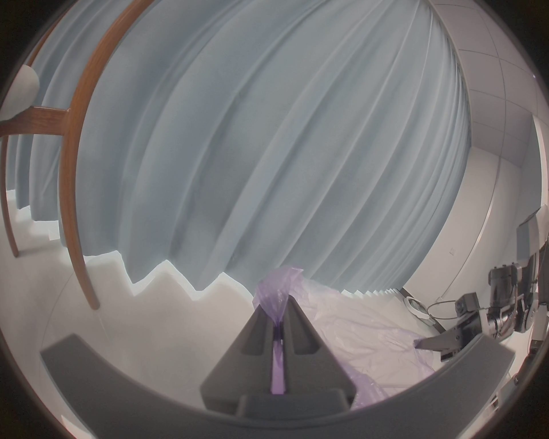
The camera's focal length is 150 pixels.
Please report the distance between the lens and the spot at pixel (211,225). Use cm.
About 34.9 cm.
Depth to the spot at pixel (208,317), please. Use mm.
About 365 mm.
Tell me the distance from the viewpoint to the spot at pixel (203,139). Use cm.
About 28.8 cm.
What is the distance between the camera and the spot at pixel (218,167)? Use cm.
About 32.3 cm.
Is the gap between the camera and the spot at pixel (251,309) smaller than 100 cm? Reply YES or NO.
YES.
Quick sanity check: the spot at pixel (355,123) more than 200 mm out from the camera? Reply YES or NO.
YES.
